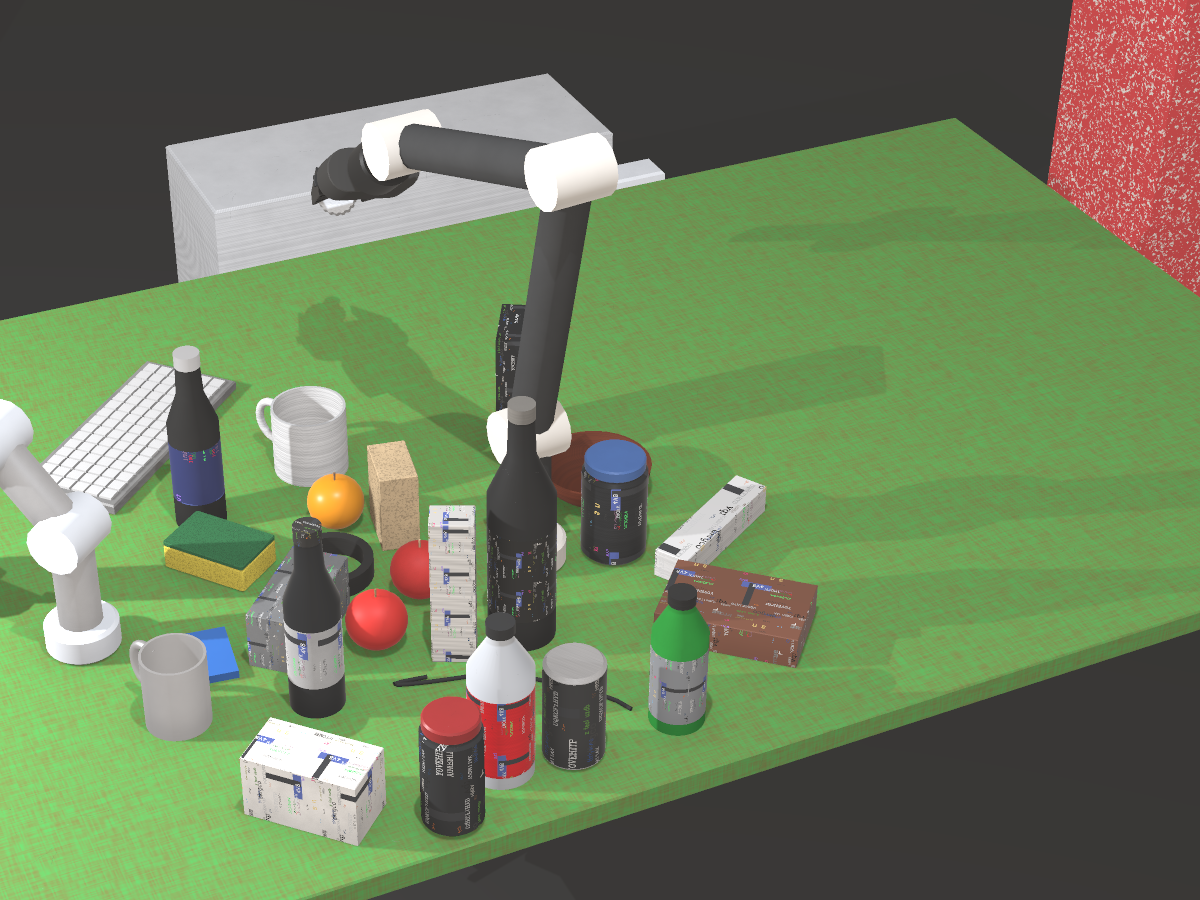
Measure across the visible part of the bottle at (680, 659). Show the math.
Actual size ≈ 5.9 cm
Edge pixels: (650, 658), (707, 660)
Apparent size = sqrt((707 - 650)^2 + (660 - 658)^2) = 57 px
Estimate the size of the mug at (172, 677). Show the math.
Actual size ≈ 11.3 cm
Edge pixels: (163, 634), (186, 739)
Apparent size = sqrt((186 - 163)^2 + (739 - 634)^2) = 107 px
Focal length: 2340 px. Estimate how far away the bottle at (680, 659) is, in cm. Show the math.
Depth = focal length * actual size / apparent size = 2340 * 5.9 / 57 = 242.2 cm
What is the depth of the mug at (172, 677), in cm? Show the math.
Depth = focal length * actual size / apparent size = 2340 * 11.3 / 107 = 247.1 cm
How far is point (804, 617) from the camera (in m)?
2.570
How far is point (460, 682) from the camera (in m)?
2.528
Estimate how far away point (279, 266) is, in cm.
327.1
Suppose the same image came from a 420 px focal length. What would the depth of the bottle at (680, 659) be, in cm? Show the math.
Depth = focal length * actual size / apparent size = 420 * 5.9 / 57 = 43.5 cm
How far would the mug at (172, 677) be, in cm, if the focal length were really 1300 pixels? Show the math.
Depth = focal length * actual size / apparent size = 1300 * 11.3 / 107 = 137.3 cm
